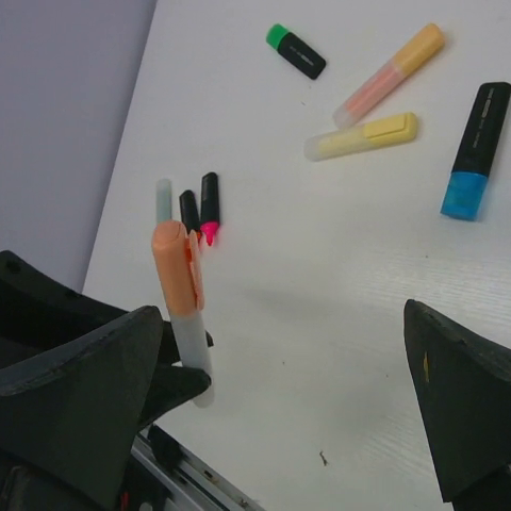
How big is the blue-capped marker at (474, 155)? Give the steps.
Actual span: about 10.4 cm
Endpoints: (457, 217), (496, 82)
Apparent span = sqrt((496 - 457)^2 + (217 - 82)^2) = 141 px
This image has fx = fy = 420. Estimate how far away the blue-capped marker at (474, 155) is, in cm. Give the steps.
Distance = focal length * actual span / apparent span = 420 * 10.4 / 141 = 31.0 cm
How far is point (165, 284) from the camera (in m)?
0.183
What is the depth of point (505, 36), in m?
0.317
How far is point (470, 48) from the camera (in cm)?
33.5
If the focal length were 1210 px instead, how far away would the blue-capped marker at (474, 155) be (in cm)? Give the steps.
Distance = focal length * actual span / apparent span = 1210 * 10.4 / 141 = 89.2 cm
